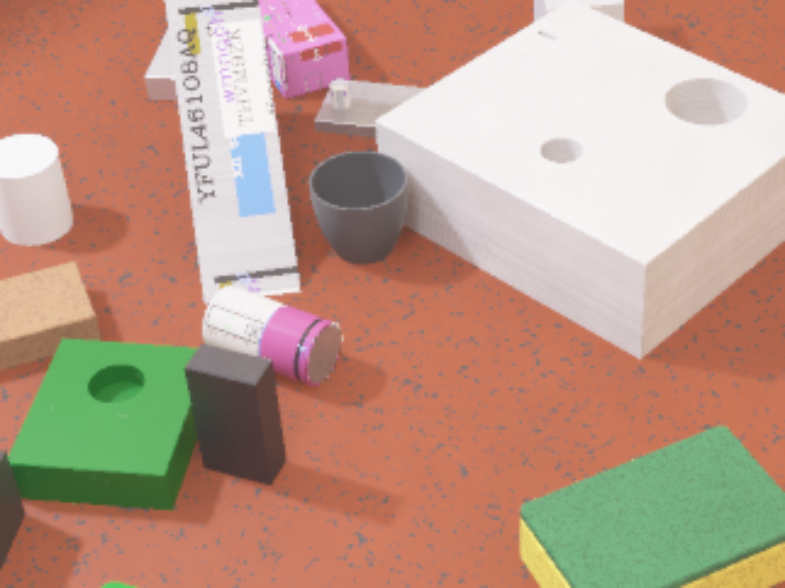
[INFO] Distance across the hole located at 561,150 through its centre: 2.3 centimeters
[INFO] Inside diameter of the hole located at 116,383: 2.7 centimeters
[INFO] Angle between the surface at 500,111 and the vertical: 90°
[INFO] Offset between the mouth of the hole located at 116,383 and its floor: 1.2 centimeters
